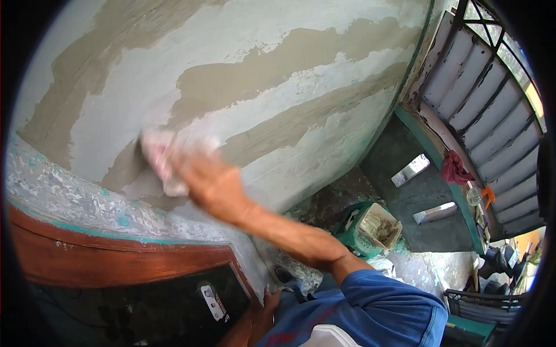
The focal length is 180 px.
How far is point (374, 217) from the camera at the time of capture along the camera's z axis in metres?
0.959

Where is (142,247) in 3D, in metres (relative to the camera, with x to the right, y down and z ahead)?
(-0.345, 0.177, 0.325)

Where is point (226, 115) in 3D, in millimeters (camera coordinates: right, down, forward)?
(-107, -124, 336)

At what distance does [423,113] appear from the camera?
25.03 inches

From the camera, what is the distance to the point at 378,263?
3.770 ft

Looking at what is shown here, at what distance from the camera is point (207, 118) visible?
312mm

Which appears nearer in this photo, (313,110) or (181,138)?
(181,138)

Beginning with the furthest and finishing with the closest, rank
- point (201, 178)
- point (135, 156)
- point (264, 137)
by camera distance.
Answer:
point (264, 137), point (135, 156), point (201, 178)

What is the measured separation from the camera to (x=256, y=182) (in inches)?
27.31

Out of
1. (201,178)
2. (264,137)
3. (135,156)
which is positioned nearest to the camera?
(201,178)

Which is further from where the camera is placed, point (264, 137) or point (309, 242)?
point (264, 137)

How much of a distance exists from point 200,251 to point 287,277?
0.855m

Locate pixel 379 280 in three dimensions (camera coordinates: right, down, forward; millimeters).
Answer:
(170, 175, 230)

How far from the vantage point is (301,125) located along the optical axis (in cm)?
51.4

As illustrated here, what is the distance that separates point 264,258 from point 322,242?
122.4 centimetres

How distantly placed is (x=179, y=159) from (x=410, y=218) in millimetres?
1524

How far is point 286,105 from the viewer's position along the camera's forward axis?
40.7 centimetres

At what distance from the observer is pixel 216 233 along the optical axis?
0.825m

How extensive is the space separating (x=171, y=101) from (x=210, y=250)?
0.648m

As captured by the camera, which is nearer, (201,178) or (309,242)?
(201,178)

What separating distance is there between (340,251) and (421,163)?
1.310m

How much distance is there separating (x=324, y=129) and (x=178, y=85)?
50.5 centimetres

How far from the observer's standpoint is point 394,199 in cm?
124.1
